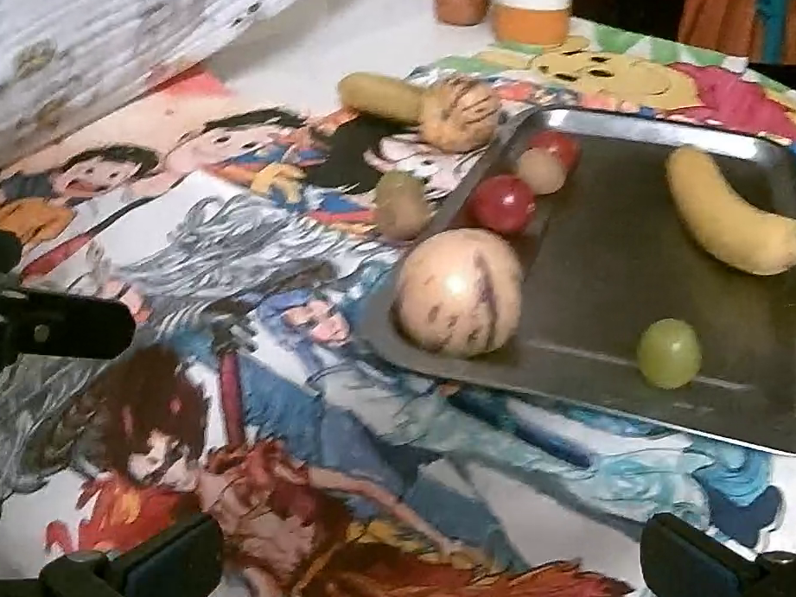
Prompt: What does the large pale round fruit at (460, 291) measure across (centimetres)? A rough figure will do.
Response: 5 centimetres

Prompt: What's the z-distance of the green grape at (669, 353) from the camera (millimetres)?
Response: 234 millimetres

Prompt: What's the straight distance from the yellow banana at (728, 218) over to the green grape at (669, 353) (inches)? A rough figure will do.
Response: 4 inches

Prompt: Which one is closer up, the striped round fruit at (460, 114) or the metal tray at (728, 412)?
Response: The metal tray

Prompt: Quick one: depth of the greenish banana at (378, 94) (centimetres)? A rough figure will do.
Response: 44 centimetres

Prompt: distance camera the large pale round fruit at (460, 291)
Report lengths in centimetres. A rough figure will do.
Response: 24 centimetres

